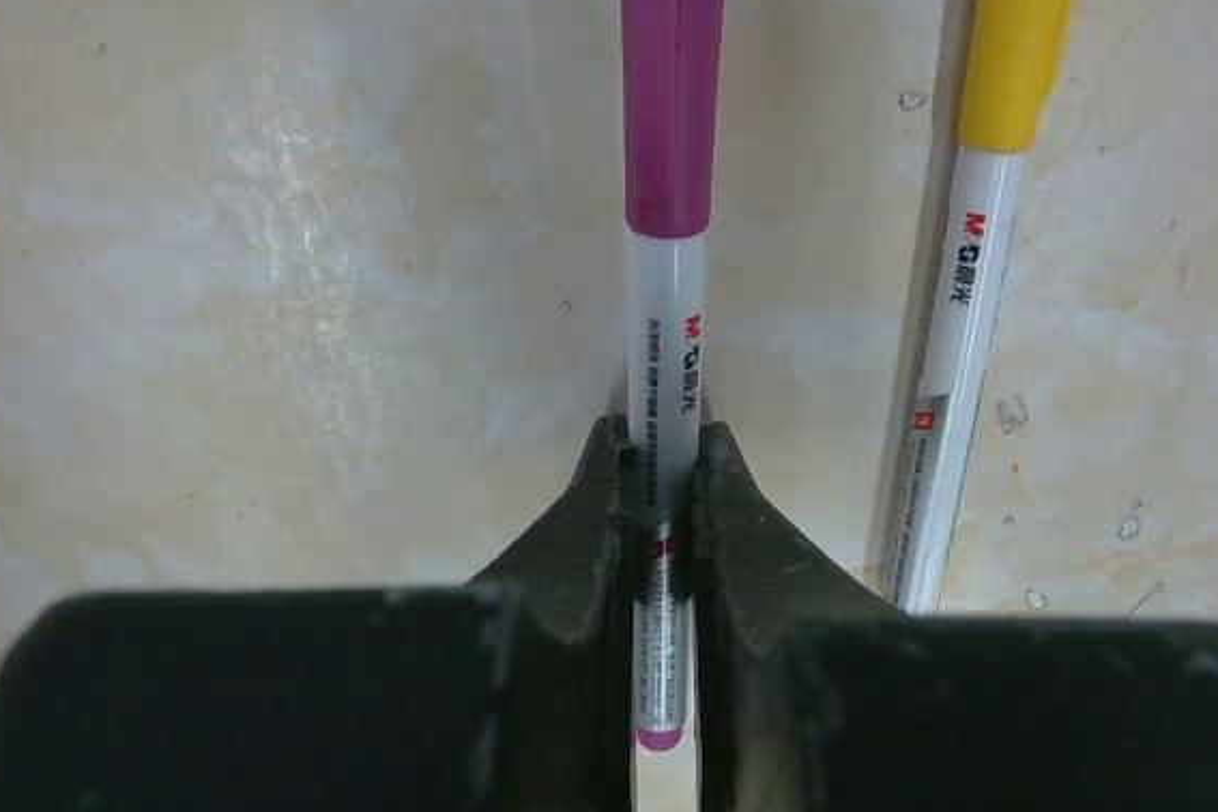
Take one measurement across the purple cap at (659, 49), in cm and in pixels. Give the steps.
Real size: about 1.0 cm
Edges: (624, 49), (718, 49)
Size in pixels = 718 - 624 = 94 px
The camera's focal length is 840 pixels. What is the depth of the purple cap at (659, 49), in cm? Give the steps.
Distance = focal length * real size / size in pixels = 840 * 1.0 / 94 = 8.9 cm
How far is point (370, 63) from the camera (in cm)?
12.4
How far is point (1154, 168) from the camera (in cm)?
13.4
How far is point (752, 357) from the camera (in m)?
0.147
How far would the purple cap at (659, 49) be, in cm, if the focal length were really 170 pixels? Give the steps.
Distance = focal length * real size / size in pixels = 170 * 1.0 / 94 = 1.8 cm
